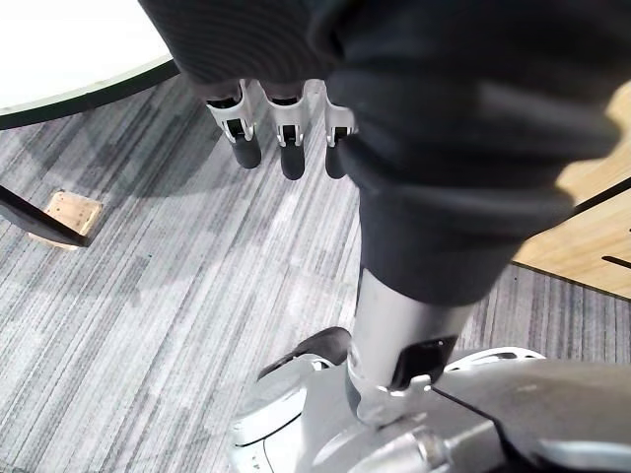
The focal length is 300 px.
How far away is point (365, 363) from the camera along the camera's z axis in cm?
8.8

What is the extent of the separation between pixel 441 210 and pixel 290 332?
55.6 centimetres

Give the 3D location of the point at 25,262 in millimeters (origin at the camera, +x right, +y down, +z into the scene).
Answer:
(-585, 33, 581)

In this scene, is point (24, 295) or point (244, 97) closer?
point (244, 97)

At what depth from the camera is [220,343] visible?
0.56 metres

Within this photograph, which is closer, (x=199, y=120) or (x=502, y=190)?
(x=502, y=190)

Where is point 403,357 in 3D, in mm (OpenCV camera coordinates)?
(22, 30, 81)

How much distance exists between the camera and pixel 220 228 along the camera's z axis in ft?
2.08

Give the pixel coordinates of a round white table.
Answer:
(68, 50)

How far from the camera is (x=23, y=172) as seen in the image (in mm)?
636

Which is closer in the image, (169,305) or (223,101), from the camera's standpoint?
(223,101)

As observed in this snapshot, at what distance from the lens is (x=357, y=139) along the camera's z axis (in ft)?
0.21

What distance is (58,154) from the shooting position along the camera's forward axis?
25.81 inches

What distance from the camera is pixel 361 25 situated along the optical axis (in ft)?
0.17

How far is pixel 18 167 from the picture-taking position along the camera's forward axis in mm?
637

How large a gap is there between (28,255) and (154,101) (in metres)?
0.42

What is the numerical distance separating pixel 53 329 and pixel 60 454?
21.2cm

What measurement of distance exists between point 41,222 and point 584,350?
42.44 inches
